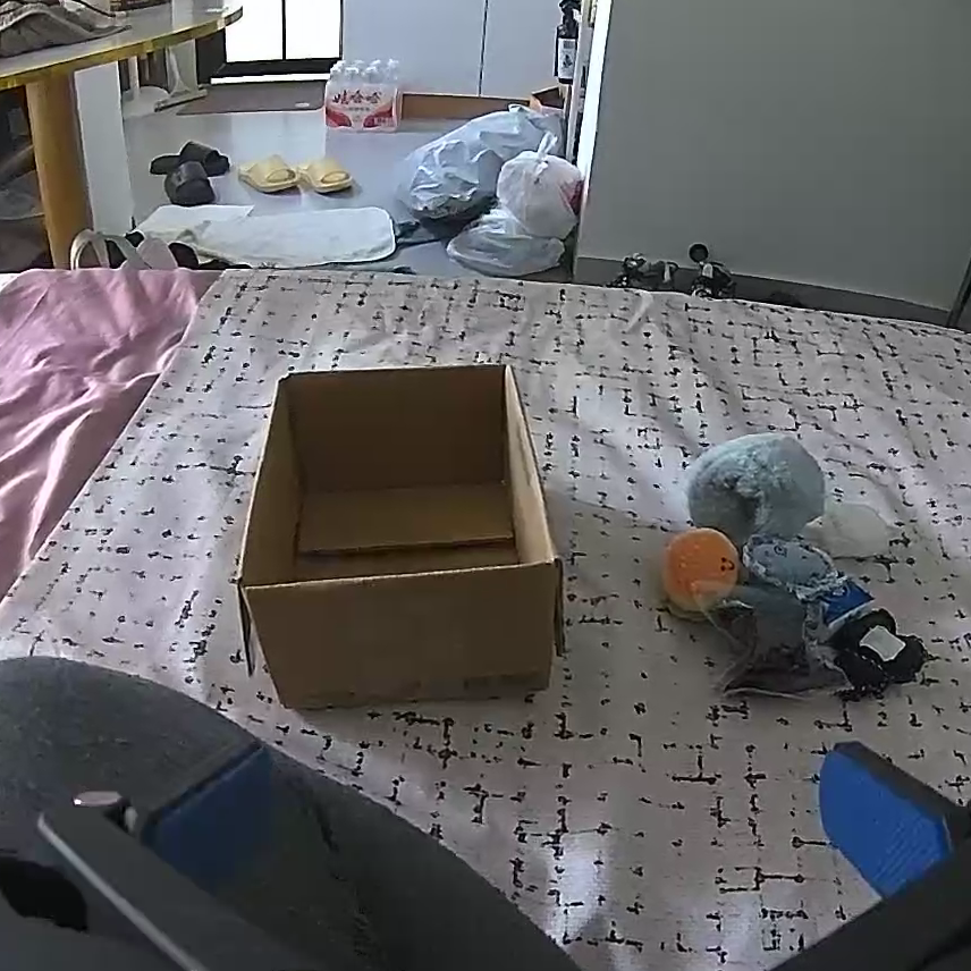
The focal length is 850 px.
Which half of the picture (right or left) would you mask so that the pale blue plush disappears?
right
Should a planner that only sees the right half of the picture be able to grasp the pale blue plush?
yes
